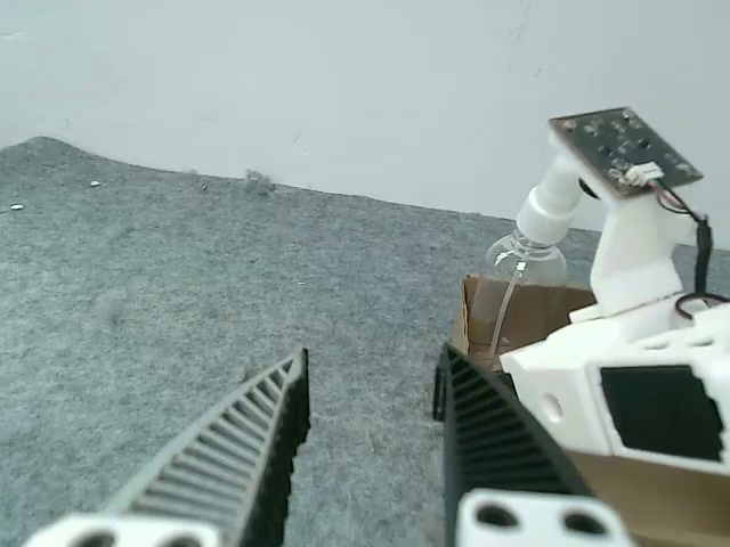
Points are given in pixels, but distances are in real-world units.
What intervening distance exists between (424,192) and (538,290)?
258 mm

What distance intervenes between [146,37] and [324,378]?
1.271 feet

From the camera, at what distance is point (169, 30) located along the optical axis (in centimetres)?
48.3

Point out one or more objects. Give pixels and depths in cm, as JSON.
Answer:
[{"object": "bare white wall", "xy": [342, 81], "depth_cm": 47.6}, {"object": "grey table", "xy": [137, 284], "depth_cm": 38.3}]

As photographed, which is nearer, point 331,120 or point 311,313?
point 311,313

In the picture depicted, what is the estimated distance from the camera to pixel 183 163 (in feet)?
1.830

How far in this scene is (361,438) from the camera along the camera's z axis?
0.285m

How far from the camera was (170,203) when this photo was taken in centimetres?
45.8

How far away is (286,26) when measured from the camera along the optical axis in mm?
456

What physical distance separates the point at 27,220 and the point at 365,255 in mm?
288

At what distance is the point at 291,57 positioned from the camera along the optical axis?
18.61 inches

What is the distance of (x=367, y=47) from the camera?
17.75 inches

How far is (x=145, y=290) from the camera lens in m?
0.379

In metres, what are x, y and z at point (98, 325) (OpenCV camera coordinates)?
(-0.180, 0.031, 0.351)

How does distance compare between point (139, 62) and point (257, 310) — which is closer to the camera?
point (257, 310)

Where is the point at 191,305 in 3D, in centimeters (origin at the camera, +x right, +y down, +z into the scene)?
(-12.4, 1.9, 36.9)

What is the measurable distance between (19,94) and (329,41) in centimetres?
35.3
